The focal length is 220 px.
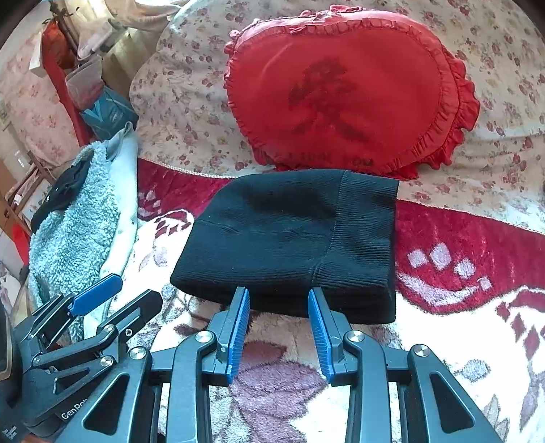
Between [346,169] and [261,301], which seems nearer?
[261,301]

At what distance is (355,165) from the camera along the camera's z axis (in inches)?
12.66

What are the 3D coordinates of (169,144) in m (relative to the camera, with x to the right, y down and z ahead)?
(-0.291, -0.222, 0.558)

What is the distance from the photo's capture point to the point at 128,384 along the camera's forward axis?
0.046 metres

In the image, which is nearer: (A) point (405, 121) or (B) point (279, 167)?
(A) point (405, 121)

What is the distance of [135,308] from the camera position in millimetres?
117

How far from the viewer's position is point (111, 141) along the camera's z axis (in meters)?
0.522

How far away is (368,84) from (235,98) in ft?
0.721

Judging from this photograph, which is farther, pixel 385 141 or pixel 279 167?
pixel 279 167

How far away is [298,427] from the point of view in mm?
117

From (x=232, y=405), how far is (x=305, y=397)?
0.068 m

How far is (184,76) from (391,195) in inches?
25.88

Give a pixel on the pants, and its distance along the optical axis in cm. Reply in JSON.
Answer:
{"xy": [288, 242], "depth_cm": 19.0}

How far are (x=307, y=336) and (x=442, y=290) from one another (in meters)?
0.131

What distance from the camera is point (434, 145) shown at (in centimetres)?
25.7

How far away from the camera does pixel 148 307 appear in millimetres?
127

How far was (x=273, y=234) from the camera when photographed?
202mm

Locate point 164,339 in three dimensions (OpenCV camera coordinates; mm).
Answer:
(-126, 134, 210)
